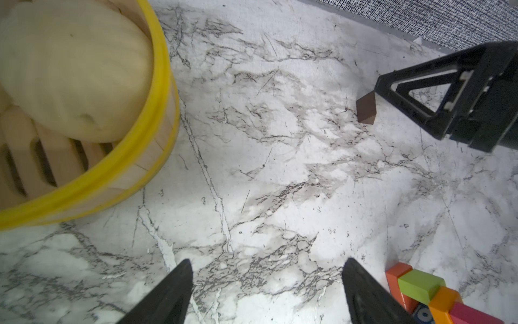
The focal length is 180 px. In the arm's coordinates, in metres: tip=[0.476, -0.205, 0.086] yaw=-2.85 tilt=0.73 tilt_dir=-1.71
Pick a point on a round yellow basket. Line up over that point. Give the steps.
Round yellow basket: at (132, 159)
Going straight down, the gripper lands at: (234, 241)
Offset right in the picture: about -0.070 m
Offset up in the picture: about 0.055 m
Picture right, in the arm's axes = (cos(yaw), sin(yaw)) = (cos(-2.85), sin(-2.85)) = (-0.958, -0.287)
Picture up, in the arm's axes = (-sin(yaw), cos(yaw)) = (0.287, -0.958)
Move = offset right * picture right + offset up * picture up = -0.070 * (-0.958, -0.287) + 0.055 * (0.287, -0.958) = (0.083, -0.033) m
New position = tip + move = (0.476, -0.205) + (0.083, -0.033) = (0.559, -0.238) m
Length of the move = sqrt(0.083^2 + (-0.033)^2) = 0.089 m
Already lined up (within 0.02 m)? 0.089 >= 0.02, so no
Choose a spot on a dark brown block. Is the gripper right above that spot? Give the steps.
Dark brown block: at (365, 104)
Going straight down, the gripper lands at: (234, 241)
Offset right in the picture: about 0.158 m
Offset up in the picture: about 0.148 m
Picture right, in the arm's axes = (cos(yaw), sin(yaw)) = (cos(-2.85), sin(-2.85)) = (-0.958, -0.287)
Picture up, in the arm's axes = (-sin(yaw), cos(yaw)) = (0.287, -0.958)
Move = offset right * picture right + offset up * picture up = 0.158 * (-0.958, -0.287) + 0.148 * (0.287, -0.958) = (-0.109, -0.187) m
New position = tip + move = (0.476, -0.205) + (-0.109, -0.187) = (0.367, -0.392) m
Length of the move = sqrt((-0.109)^2 + (-0.187)^2) = 0.216 m
Lined up (within 0.02 m)? 0.216 >= 0.02, so no
